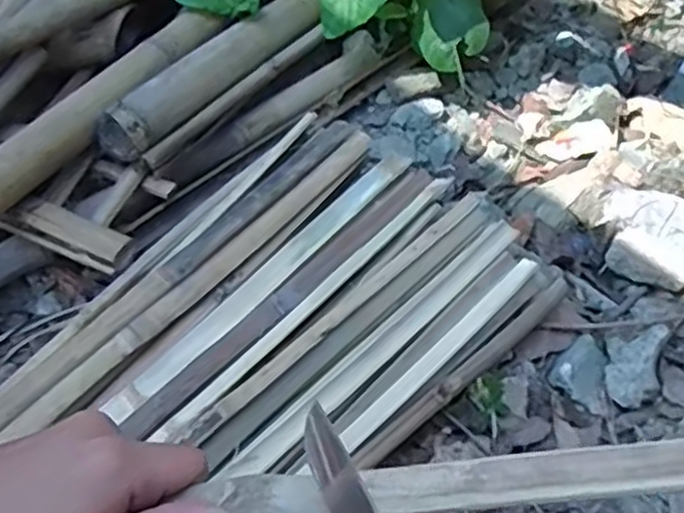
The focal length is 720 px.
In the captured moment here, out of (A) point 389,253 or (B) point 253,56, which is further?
(B) point 253,56

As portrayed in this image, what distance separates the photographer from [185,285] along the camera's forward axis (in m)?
0.85

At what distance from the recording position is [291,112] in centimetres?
115.7

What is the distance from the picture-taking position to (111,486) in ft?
0.87

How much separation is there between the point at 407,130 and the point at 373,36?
0.23m

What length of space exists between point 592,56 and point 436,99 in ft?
1.11

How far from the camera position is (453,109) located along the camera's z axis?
4.026 feet

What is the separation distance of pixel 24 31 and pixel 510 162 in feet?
2.50

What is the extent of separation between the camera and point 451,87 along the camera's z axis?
3.984ft

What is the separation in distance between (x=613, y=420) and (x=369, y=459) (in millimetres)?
304

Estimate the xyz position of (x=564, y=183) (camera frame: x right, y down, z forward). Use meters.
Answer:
(0.341, -0.111, 1.096)

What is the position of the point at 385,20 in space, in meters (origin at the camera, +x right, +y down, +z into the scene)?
(0.078, -0.423, 1.280)

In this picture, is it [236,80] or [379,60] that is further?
[379,60]

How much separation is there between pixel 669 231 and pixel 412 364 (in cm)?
46.9

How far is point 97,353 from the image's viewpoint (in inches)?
31.14

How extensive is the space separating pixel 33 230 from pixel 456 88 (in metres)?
0.71

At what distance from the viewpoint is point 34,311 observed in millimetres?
981

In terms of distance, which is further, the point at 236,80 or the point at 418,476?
the point at 236,80

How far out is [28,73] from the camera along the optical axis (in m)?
1.08

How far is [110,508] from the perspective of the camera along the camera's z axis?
10.50 inches

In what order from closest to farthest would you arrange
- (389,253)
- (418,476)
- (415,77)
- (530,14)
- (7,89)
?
1. (418,476)
2. (389,253)
3. (7,89)
4. (415,77)
5. (530,14)

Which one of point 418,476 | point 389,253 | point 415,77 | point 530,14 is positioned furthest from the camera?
point 530,14

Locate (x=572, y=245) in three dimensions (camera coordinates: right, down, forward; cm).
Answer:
(33.3, -1.6, 103.0)
